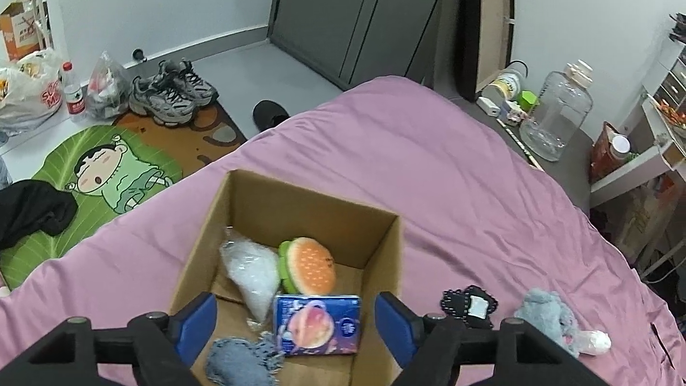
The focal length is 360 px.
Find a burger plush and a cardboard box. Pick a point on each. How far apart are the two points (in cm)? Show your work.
Burger plush: at (307, 266), depth: about 31.1 cm
Cardboard box: at (267, 210), depth: about 32.0 cm
Difference across the image: about 6.1 cm
Depth difference = 32.0 - 31.1 = 0.9 cm
Straight-line distance = sqrt(difference across the image^2 + depth difference^2) = sqrt(6.1^2 + 0.9^2) = 6.2 cm
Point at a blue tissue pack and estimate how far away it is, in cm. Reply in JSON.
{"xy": [310, 325], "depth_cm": 28.8}
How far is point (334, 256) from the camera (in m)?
0.347
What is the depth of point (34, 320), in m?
0.259
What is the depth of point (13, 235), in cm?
71.5
